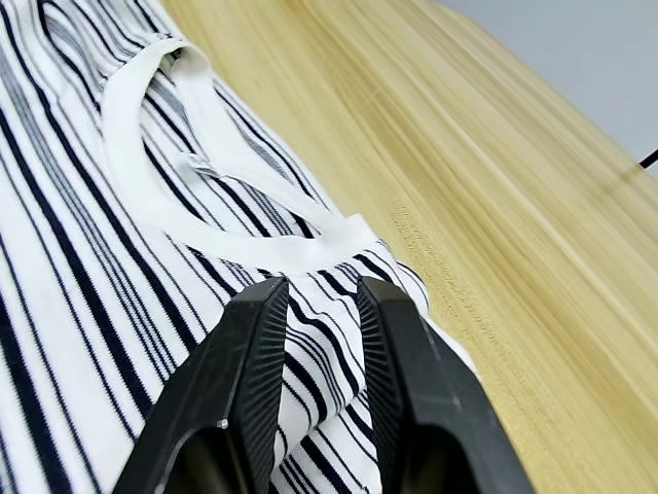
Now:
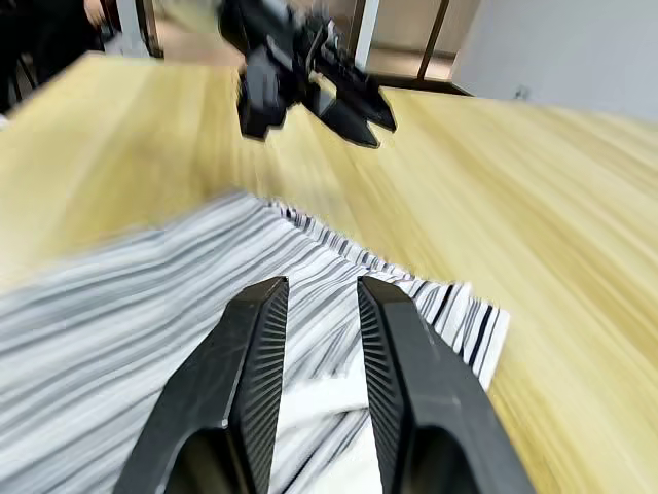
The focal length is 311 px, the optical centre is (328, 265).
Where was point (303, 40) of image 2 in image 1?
out of view
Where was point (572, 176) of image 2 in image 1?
[405, 41]
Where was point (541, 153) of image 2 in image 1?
[383, 16]
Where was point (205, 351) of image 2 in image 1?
on the gripper
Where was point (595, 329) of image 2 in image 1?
[377, 148]
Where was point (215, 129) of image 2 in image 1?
out of view
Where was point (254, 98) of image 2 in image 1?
out of view
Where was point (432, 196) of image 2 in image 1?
[245, 16]
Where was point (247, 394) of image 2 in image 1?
on the gripper
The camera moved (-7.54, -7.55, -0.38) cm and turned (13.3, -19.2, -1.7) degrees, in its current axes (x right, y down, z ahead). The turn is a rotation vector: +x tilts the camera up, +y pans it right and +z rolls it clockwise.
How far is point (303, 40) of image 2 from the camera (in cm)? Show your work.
Same point in image 1: out of view, so can't triangulate
Depth: about 24.0 cm
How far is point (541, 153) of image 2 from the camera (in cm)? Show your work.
Same point in image 1: (383, 16)
Lens distortion: small
Without the rotation = (383, 16) rotated by (-13.3, 19.2, 1.7) degrees = (491, 100)
Shift in y = 100 - 153 = -53 px
Pixels from centre = 100 - 265 = -165 px
Depth = (focal length * move down - pixels from centre * move ahead) / shift = (311 * (-7.55) - (-165) * (-0.38)) / (-53) = (-2348.05 - 62.7) / (-53) = -2410.75 / (-53) = 45.5 cm
